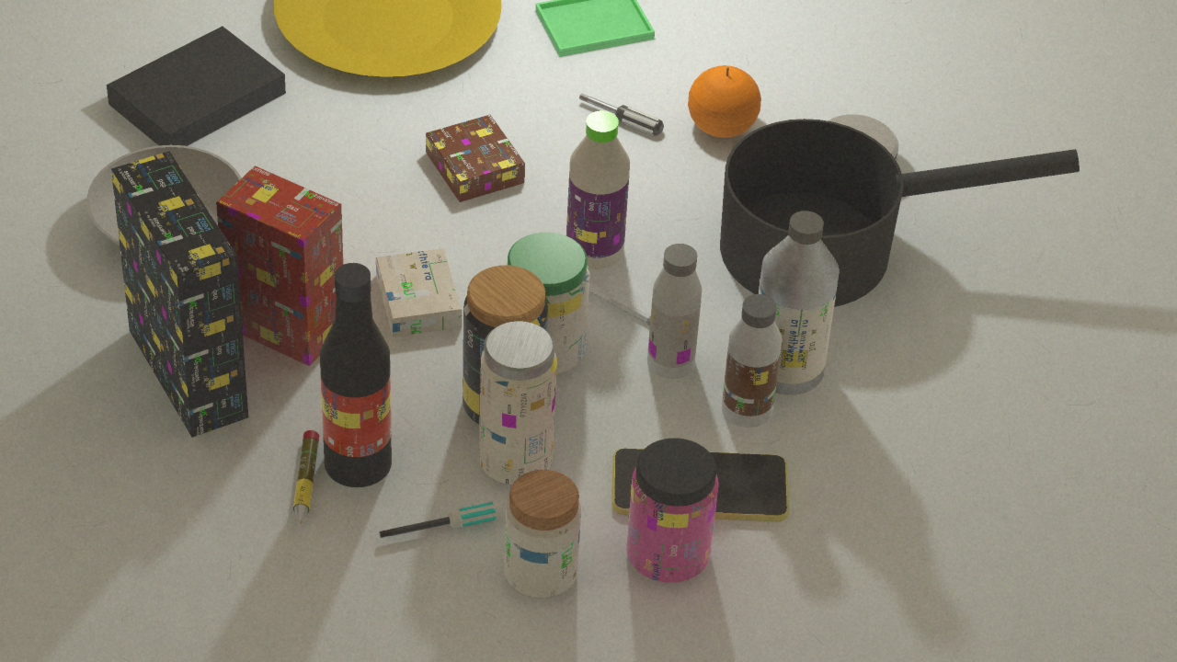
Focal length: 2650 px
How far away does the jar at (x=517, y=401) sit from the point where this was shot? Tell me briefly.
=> Close to 2.27 meters.
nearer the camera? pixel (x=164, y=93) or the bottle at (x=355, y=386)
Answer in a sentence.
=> The bottle at (x=355, y=386) is nearer.
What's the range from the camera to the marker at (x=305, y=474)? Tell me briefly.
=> Depth: 2.33 meters.
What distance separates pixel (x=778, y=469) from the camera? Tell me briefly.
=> Close to 2.37 meters.
